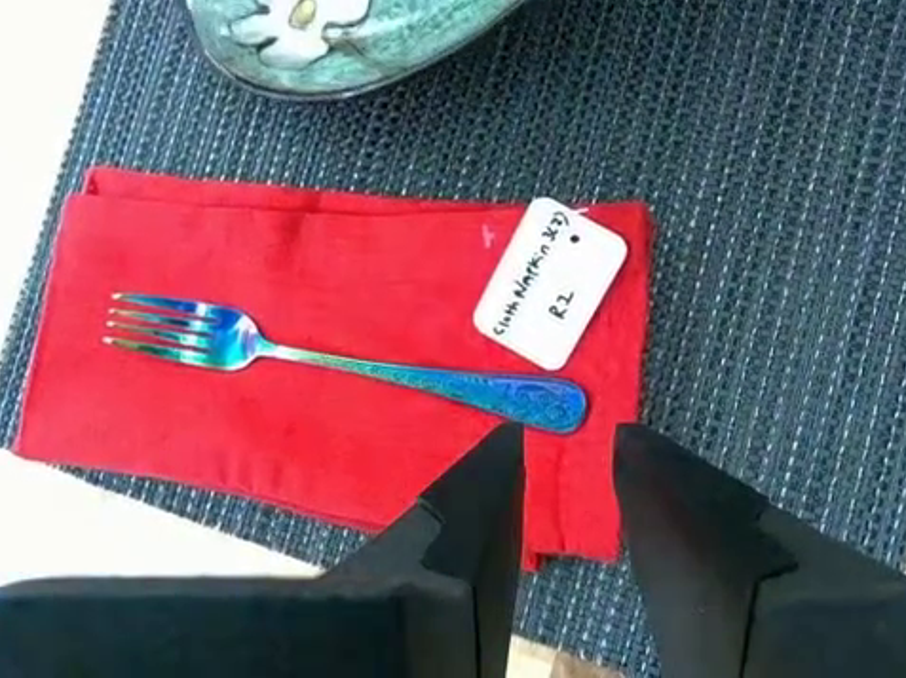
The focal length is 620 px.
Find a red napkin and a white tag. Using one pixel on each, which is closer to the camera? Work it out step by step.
Red napkin: pixel (354, 270), depth ≈ 22.3 cm
White tag: pixel (566, 253), depth ≈ 20.2 cm
Depths: 20.2 < 22.3
Answer: white tag
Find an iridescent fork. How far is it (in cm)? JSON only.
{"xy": [202, 335], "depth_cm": 23.1}
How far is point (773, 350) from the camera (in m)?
0.21
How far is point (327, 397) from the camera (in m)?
0.22
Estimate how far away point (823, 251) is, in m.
0.21
